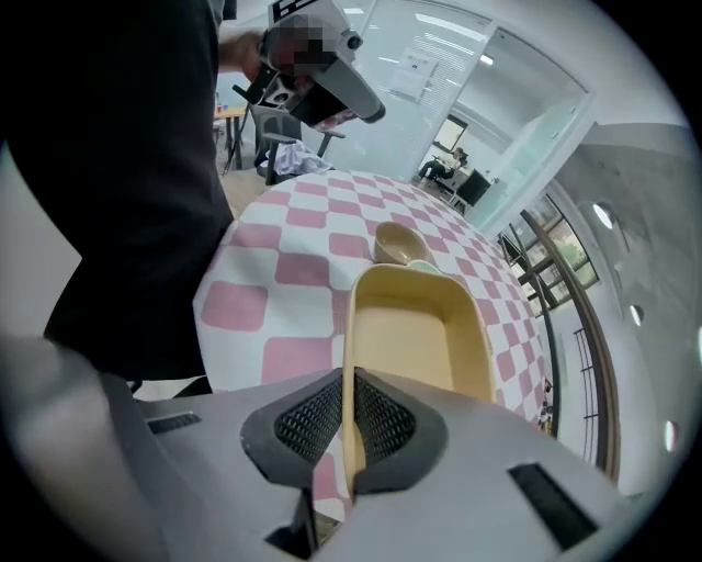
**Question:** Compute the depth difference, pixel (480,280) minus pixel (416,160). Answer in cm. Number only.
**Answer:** -91.0

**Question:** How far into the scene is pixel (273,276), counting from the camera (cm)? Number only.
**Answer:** 24.2

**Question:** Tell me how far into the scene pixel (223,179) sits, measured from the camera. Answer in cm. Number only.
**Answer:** 147.6

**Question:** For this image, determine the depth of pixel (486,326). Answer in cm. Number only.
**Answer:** 32.4

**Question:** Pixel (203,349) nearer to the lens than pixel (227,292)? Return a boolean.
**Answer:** True

